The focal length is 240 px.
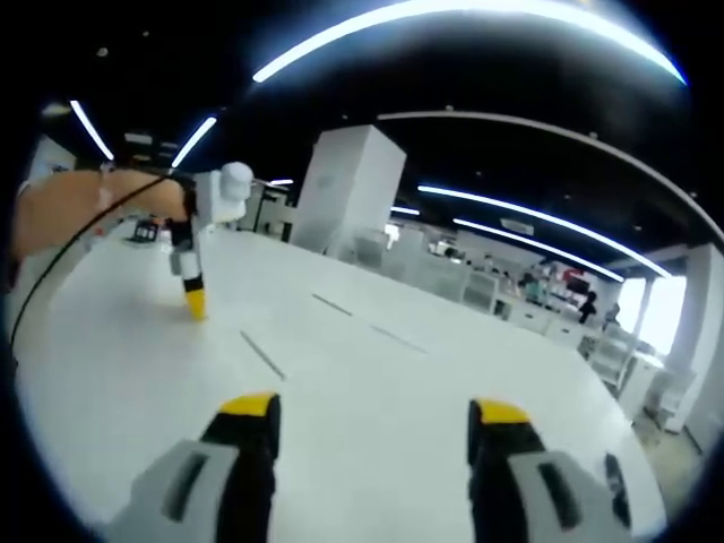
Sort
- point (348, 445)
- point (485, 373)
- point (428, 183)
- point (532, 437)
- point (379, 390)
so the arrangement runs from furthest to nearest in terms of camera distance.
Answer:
point (428, 183) > point (485, 373) > point (379, 390) > point (348, 445) > point (532, 437)

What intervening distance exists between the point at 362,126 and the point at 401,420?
327.6cm

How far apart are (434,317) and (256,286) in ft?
1.363

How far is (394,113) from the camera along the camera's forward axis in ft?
7.834

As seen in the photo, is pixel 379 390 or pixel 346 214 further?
pixel 346 214

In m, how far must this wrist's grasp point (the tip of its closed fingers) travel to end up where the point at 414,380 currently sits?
0.155

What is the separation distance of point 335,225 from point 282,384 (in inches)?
105.84

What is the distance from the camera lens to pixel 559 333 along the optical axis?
5.172ft

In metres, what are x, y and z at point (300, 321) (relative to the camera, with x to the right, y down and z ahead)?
(-0.107, 0.054, 0.349)

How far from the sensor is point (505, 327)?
0.665 m

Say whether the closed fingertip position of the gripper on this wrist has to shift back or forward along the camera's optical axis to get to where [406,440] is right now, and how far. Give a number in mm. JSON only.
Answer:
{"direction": "forward", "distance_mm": 41}

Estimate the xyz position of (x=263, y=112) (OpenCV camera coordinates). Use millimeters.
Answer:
(-1602, -2587, 2562)

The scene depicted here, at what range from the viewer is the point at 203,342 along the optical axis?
218mm

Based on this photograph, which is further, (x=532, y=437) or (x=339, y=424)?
(x=339, y=424)

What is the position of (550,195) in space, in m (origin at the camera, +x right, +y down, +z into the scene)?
(3.043, -1.553, 2.973)

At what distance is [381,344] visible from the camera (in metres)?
0.345

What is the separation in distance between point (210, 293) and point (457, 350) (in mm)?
444

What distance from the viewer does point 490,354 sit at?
400 mm

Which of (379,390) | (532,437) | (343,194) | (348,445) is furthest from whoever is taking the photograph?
(343,194)

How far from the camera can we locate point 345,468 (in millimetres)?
130

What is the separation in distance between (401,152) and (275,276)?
11.077 ft

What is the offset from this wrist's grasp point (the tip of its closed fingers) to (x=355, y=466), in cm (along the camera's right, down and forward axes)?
(-2.2, 7.2, 0.6)

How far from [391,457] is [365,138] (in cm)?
313.6

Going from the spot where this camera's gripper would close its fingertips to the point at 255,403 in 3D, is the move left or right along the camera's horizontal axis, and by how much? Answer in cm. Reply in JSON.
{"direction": "left", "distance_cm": 6.0}

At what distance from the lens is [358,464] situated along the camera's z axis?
0.445ft

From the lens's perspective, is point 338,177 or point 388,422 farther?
point 338,177

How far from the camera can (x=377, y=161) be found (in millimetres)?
2846
